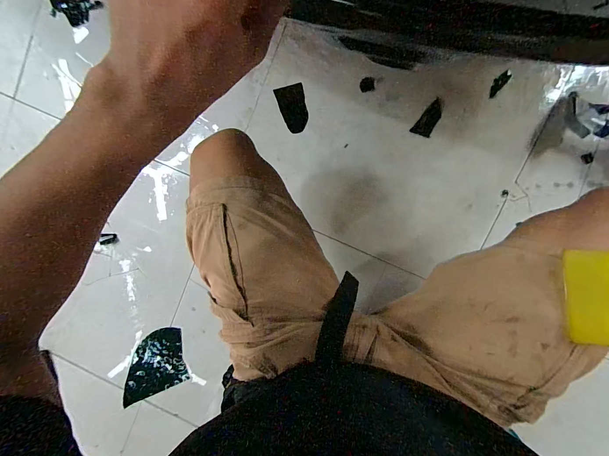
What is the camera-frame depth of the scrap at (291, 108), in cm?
68.4
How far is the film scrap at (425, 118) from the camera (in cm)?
64.3
